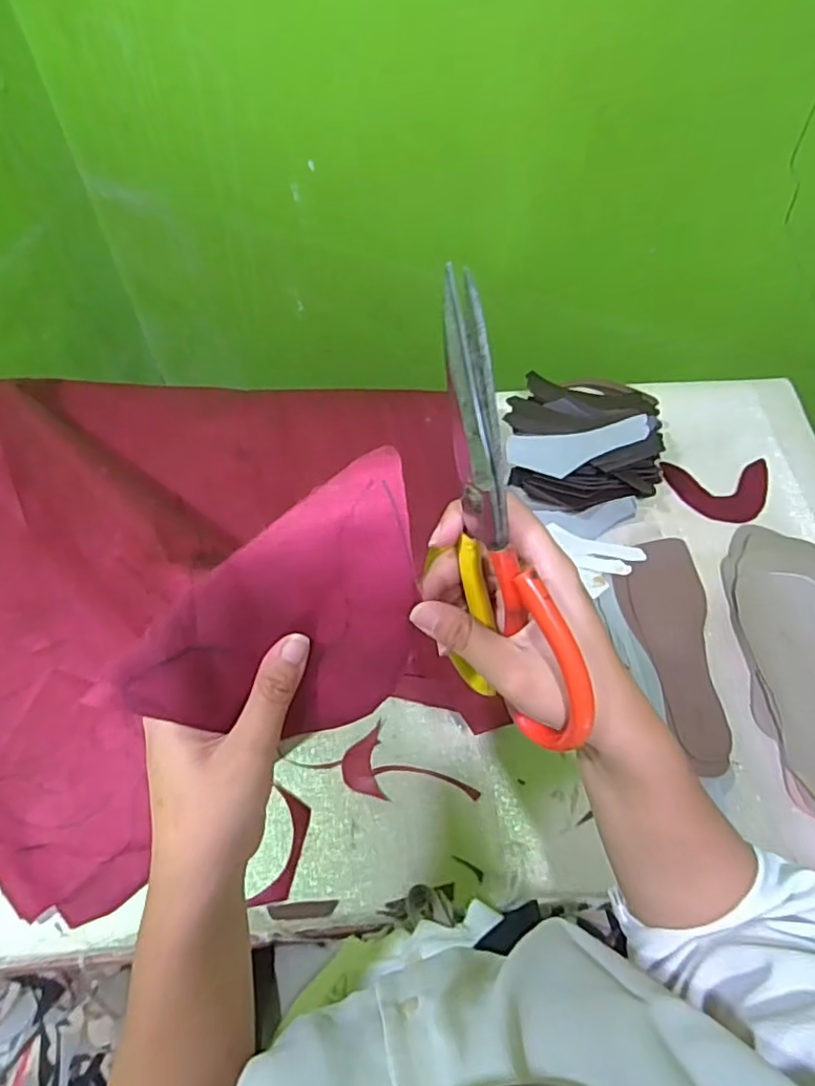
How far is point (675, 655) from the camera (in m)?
0.663
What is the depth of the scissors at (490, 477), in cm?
26.6
